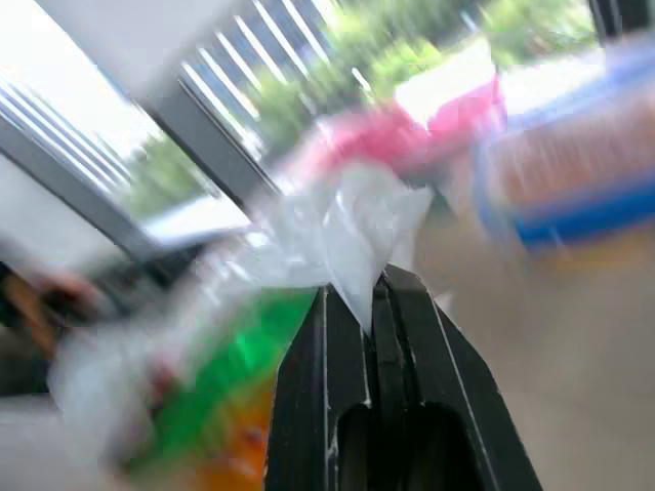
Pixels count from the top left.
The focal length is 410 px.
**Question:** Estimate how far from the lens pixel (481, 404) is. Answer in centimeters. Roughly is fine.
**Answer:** 6 cm

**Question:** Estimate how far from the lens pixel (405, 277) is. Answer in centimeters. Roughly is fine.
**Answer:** 8 cm

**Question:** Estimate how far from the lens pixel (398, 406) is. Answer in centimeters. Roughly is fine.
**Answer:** 6 cm

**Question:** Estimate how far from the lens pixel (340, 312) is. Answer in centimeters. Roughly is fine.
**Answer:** 7 cm

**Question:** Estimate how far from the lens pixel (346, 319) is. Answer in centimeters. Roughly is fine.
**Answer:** 7 cm

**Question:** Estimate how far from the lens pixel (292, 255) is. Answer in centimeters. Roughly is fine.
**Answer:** 11 cm

